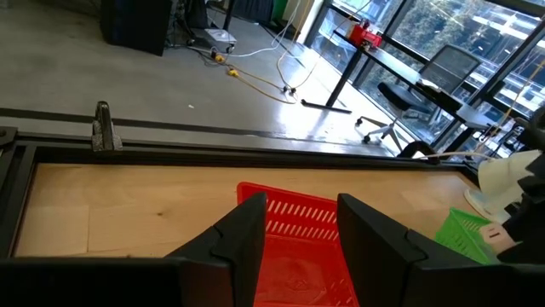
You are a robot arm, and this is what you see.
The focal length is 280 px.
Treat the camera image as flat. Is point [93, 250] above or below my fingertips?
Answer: Below.
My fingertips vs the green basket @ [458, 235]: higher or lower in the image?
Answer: Higher.
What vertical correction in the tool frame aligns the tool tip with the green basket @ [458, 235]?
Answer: 17.2 cm down.
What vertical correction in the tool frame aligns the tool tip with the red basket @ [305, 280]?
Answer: 15.1 cm down.
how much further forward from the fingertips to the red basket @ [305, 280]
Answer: 11.6 cm.
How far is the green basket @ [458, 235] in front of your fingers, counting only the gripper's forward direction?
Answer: 21.6 cm.
